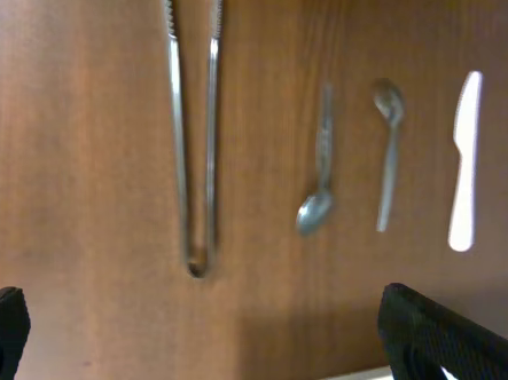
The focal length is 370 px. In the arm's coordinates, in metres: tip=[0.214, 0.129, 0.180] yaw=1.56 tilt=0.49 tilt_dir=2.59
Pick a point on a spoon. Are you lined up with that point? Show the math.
Spoon: pixel (318, 203)
Going straight down, the gripper lands at: (137, 209)
Error right in the image ~ 0.147 m
Error up in the image ~ 0.003 m
Image right, in the arm's axes = (cos(yaw), sin(yaw)) = (cos(1.56), sin(1.56)) = (0.011, 1.000)
Image up, in the arm's axes = (-sin(yaw), cos(yaw)) = (-1.000, 0.011)
Move = error right * image right + error up * image up = 0.147 * (0.011, 1.000) + 0.003 * (-1.000, 0.011) = (-0.001, 0.147) m
New position = tip + move = (0.214, 0.129) + (-0.001, 0.147) = (0.213, 0.276) m
Distance to move = sqrt((-0.001)**2 + 0.147**2) = 0.147 m
Lined up (within 0.02 m)? 0.147 >= 0.02, so no
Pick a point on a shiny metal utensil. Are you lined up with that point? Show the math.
Shiny metal utensil: pixel (387, 95)
Going straight down, the gripper lands at: (137, 209)
Error right in the image ~ 0.220 m
Error up in the image ~ 0.096 m
Image right, in the arm's axes = (cos(yaw), sin(yaw)) = (cos(1.56), sin(1.56)) = (0.011, 1.000)
Image up, in the arm's axes = (-sin(yaw), cos(yaw)) = (-1.000, 0.011)
Move = error right * image right + error up * image up = 0.220 * (0.011, 1.000) + 0.096 * (-1.000, 0.011) = (-0.094, 0.221) m
New position = tip + move = (0.214, 0.129) + (-0.094, 0.221) = (0.120, 0.350) m
Distance to move = sqrt((-0.094)**2 + 0.221**2) = 0.240 m
Lined up (within 0.02 m)? 0.240 >= 0.02, so no
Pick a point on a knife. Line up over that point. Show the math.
Knife: pixel (461, 232)
Going straight down, the gripper lands at: (137, 209)
Error right in the image ~ 0.310 m
Error up in the image ~ -0.032 m
Image right, in the arm's axes = (cos(yaw), sin(yaw)) = (cos(1.56), sin(1.56)) = (0.011, 1.000)
Image up, in the arm's axes = (-sin(yaw), cos(yaw)) = (-1.000, 0.011)
Move = error right * image right + error up * image up = 0.310 * (0.011, 1.000) + (-0.032) * (-1.000, 0.011) = (0.035, 0.310) m
New position = tip + move = (0.214, 0.129) + (0.035, 0.310) = (0.249, 0.439) m
Distance to move = sqrt(0.035**2 + 0.310**2) = 0.312 m
Already lined up (within 0.02 m)? 0.312 >= 0.02, so no
